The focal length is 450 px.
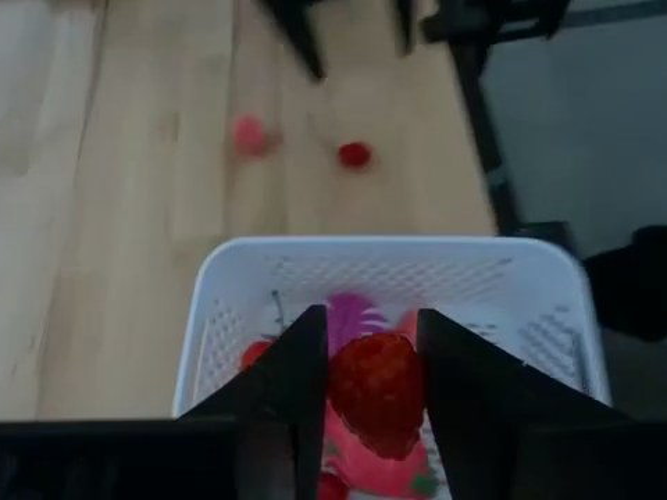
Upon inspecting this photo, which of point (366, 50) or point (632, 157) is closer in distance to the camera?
point (366, 50)

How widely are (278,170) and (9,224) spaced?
234 mm

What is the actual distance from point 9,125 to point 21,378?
9.84 inches

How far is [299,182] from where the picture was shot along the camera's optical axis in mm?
362

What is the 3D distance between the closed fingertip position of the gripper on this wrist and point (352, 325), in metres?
0.158

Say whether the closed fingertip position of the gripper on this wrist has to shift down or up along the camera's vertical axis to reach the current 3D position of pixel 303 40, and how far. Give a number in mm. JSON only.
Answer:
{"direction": "up", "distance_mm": 92}

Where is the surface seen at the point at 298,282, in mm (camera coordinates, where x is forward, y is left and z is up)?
(280, 22, -20)

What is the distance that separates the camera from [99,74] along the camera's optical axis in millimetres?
438

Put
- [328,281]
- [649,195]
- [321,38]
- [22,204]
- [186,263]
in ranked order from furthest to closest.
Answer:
1. [649,195]
2. [321,38]
3. [22,204]
4. [186,263]
5. [328,281]

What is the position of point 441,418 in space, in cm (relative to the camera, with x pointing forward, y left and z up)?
(8.8, -2.1, -3.3)

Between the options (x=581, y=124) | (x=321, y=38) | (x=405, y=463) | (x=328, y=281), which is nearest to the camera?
(x=405, y=463)

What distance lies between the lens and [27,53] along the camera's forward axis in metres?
0.463

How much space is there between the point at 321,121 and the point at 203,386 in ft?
0.795

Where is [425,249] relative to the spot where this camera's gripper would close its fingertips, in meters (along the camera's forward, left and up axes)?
(0.131, -0.040, 0.021)

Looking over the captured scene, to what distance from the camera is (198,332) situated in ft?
0.765

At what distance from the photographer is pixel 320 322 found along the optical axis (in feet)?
0.316

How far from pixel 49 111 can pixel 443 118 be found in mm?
367

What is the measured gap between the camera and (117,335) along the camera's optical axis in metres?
0.325

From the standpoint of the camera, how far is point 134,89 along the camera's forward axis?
0.424 meters

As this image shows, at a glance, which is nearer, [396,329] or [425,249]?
[425,249]

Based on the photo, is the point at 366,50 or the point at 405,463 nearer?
the point at 405,463

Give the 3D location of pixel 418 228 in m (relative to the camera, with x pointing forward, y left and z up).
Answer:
(0.335, -0.063, 0.016)

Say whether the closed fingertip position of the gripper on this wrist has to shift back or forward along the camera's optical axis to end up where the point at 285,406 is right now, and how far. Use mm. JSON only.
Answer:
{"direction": "back", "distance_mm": 48}

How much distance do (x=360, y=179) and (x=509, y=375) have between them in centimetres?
29.6

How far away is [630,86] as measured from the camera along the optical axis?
54.59 inches

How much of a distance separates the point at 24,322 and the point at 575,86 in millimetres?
1560

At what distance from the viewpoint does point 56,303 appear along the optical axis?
1.118 ft
